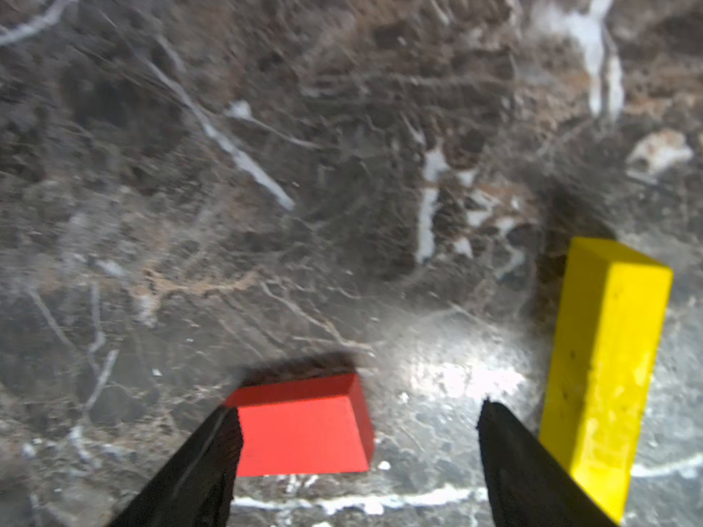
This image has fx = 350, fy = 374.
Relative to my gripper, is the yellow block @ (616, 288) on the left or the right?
I'd say right.
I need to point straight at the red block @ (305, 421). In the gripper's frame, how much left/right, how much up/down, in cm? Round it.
The gripper should go 2 cm to the left and 4 cm down.
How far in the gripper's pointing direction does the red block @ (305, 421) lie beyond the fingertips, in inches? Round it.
Something like 1 in.
